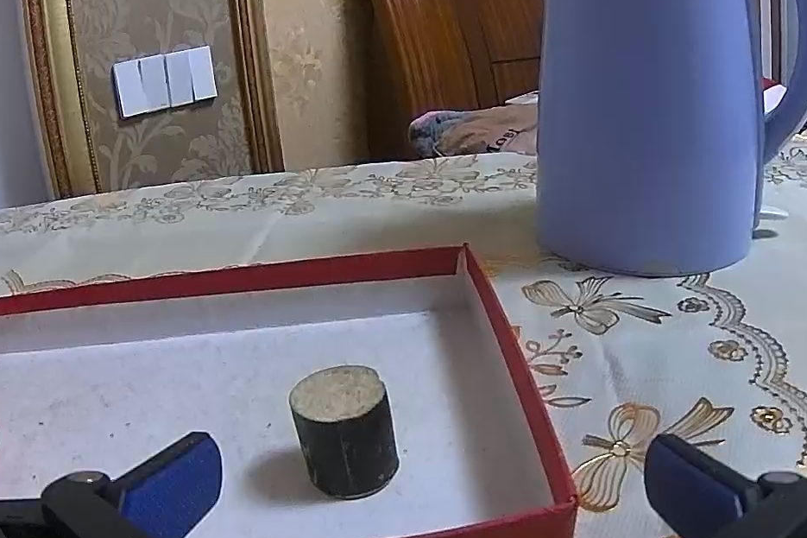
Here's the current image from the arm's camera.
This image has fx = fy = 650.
the short dark cylinder seen at column 343, row 414-the blue kettle seen at column 658, row 137 closer to camera:
short dark cylinder
the short dark cylinder seen at column 343, row 414 width across (centimetres):
3.1
the short dark cylinder seen at column 343, row 414 overall length (centimetres):
4.6
